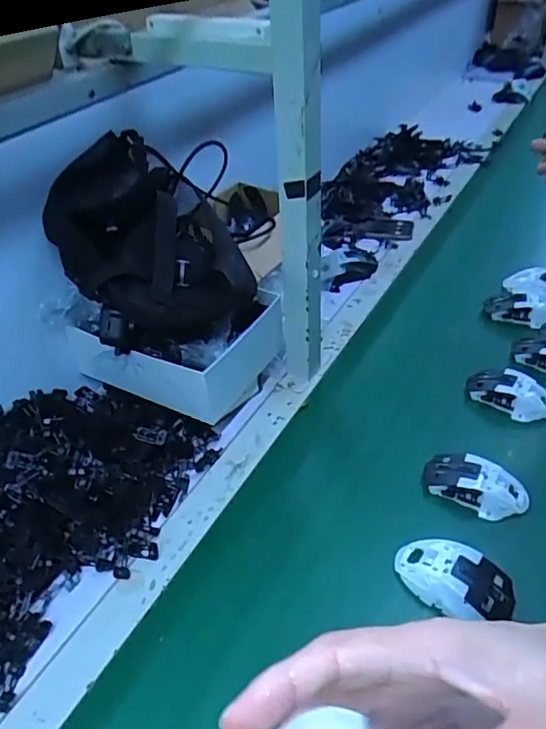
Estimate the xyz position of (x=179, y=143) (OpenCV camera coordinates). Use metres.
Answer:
(-0.156, -0.368, 0.953)

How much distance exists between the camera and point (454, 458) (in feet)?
2.21

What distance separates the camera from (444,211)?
1197 mm

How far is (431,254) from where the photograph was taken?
1117 millimetres

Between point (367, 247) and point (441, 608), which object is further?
point (367, 247)

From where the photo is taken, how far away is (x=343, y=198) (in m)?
1.25

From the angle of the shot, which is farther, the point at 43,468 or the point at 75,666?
the point at 43,468

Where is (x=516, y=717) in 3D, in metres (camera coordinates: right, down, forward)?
(0.068, 0.099, 0.159)

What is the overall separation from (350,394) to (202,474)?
0.883 feet

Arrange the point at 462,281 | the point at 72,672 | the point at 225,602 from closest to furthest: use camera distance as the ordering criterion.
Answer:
1. the point at 72,672
2. the point at 225,602
3. the point at 462,281

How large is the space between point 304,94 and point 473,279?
61.5 cm

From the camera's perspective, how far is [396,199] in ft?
4.14

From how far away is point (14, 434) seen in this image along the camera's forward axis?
649 mm

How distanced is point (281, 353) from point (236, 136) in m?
0.33

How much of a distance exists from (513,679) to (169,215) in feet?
2.08

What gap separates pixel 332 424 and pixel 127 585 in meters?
0.36

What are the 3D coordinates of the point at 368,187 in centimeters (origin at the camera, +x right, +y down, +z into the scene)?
(22.1, -40.8, 131.9)

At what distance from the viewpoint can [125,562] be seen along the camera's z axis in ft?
2.04

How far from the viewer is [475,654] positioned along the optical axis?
0.19 m

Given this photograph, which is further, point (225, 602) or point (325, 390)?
point (325, 390)

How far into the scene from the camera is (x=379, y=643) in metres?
0.20

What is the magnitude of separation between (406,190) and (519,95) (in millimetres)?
641

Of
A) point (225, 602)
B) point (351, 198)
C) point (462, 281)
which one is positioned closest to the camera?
point (225, 602)
